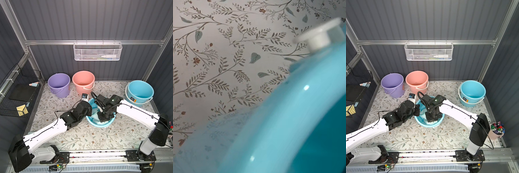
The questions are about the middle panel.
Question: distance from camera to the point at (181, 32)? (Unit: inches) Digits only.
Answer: 16.9

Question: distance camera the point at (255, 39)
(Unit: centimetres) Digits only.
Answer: 49.2

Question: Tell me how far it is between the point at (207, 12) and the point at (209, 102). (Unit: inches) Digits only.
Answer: 8.3

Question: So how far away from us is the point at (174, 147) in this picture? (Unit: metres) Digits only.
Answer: 0.307

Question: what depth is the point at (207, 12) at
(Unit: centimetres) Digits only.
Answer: 48.6

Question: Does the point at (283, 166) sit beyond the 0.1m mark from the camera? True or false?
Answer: false

